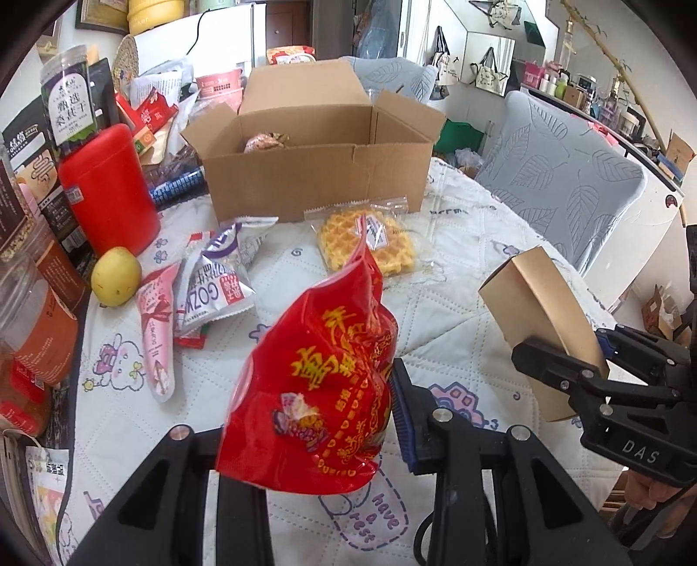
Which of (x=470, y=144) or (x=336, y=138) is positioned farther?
(x=470, y=144)

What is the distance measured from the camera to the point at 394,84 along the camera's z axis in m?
0.567

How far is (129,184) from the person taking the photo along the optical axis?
0.644 ft

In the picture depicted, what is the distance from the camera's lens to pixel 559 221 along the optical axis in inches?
18.54

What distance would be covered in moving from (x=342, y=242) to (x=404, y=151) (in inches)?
4.46

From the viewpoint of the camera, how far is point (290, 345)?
6.5 centimetres

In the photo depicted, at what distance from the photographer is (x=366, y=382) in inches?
2.92

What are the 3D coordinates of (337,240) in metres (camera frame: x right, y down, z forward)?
(-0.008, -0.045, 0.220)

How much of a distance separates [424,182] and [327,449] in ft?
0.902

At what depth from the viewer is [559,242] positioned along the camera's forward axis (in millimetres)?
478

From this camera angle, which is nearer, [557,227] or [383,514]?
[383,514]

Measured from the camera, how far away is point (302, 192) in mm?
246

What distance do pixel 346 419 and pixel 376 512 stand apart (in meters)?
0.100

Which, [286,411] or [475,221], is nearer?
[286,411]

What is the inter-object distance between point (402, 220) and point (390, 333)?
0.213 meters

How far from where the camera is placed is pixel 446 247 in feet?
0.849

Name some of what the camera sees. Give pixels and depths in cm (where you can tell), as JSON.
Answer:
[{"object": "red canister", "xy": [109, 191]}, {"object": "grey chair", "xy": [562, 183], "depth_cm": 44.6}, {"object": "yellow fruit", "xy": [116, 276]}, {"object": "red snack bag", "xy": [318, 383], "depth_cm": 6.7}, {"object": "bagged waffle", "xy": [370, 244]}, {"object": "open cardboard box", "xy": [318, 174], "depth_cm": 23.2}]

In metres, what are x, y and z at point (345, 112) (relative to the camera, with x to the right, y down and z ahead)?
(-0.003, -0.309, 0.378)
